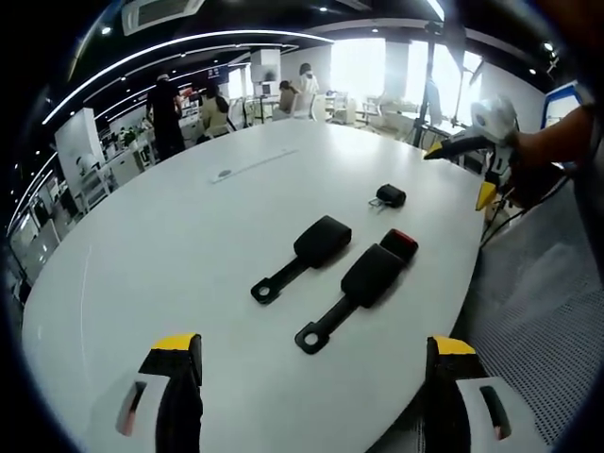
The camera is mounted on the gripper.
By my estimate, the spot at (288, 232) is 11.8 inches from the camera.
From the viewpoint of this photo, the spot at (255, 309) is 8.4 inches away.
Of the spot at (392, 236) and the spot at (290, 293), the one in front from the camera's view is the spot at (290, 293).
The distance between the lens and the spot at (457, 347) is 2.8 inches.
The spot at (408, 101) sits 98.0 inches from the camera.
The estimated distance from the spot at (255, 309) to the spot at (392, 236) is 8.0 inches.
